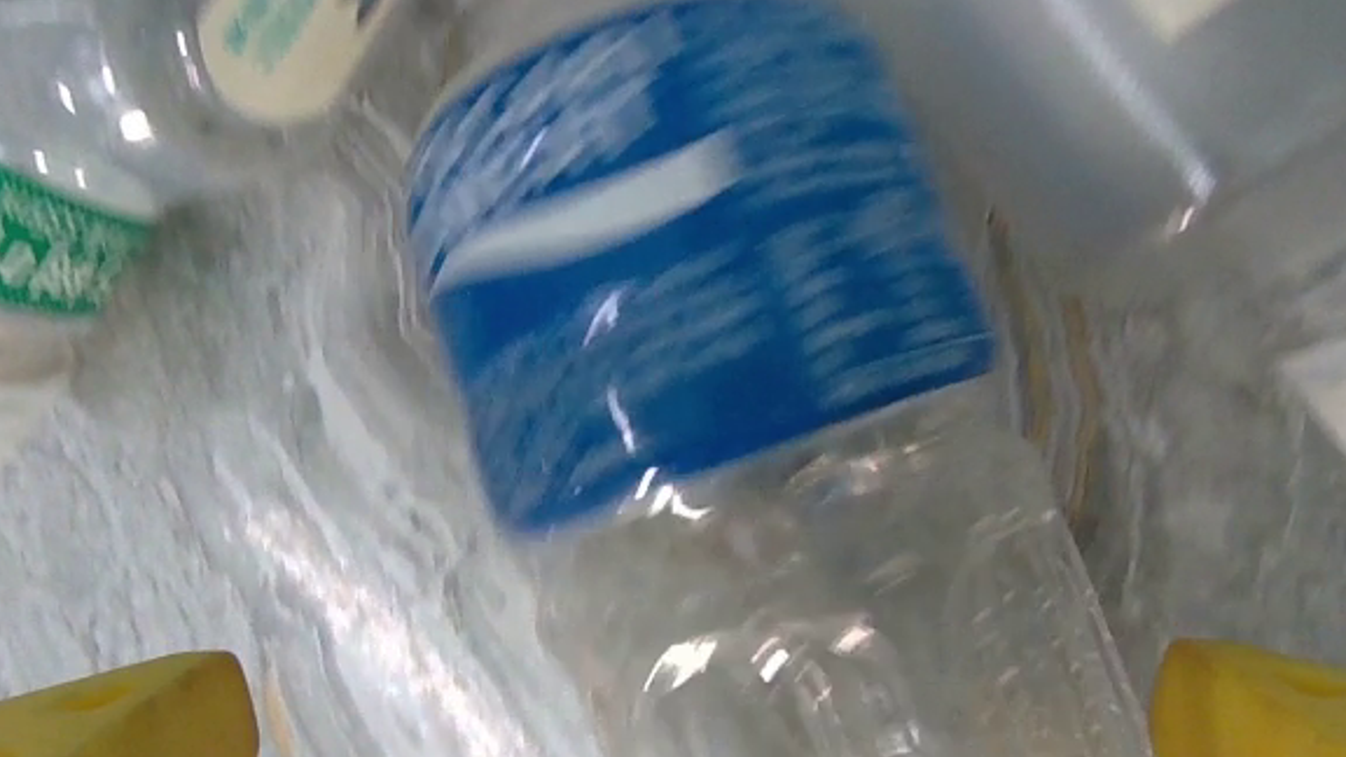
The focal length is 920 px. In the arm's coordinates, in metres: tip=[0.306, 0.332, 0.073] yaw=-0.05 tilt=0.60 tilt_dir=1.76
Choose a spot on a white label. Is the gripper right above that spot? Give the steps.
White label: pixel (288, 29)
Where the gripper would land: (756, 616)
Offset right in the image ≈ -0.059 m
Offset up in the image ≈ 0.086 m
Image right, in the arm's axes = (cos(yaw), sin(yaw)) = (cos(-0.05), sin(-0.05)) = (0.999, -0.050)
Image up, in the arm's axes = (-sin(yaw), cos(yaw)) = (0.050, 0.999)
Move = offset right * image right + offset up * image up = -0.059 * (0.999, -0.050) + 0.086 * (0.050, 0.999) = (-0.055, 0.089) m
New position = tip + move = (0.306, 0.332) + (-0.055, 0.089) = (0.251, 0.421) m
Length of the move = sqrt((-0.055)^2 + 0.089^2) = 0.105 m
Lined up (within 0.02 m)? 0.105 >= 0.02, so no
